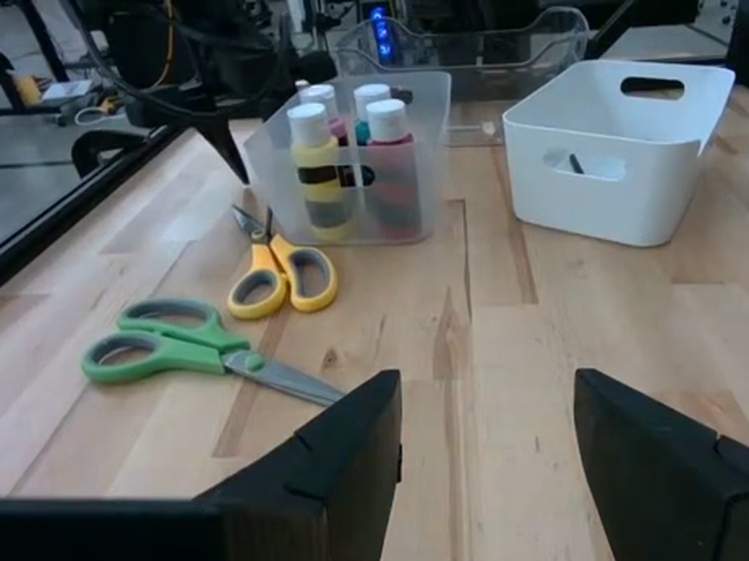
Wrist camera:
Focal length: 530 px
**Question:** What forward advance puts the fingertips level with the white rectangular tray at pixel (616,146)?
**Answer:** 25.2 cm

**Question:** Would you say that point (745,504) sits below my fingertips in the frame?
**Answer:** yes

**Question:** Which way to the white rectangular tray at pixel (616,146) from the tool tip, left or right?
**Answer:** right

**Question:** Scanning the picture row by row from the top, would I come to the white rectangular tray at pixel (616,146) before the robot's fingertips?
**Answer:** yes

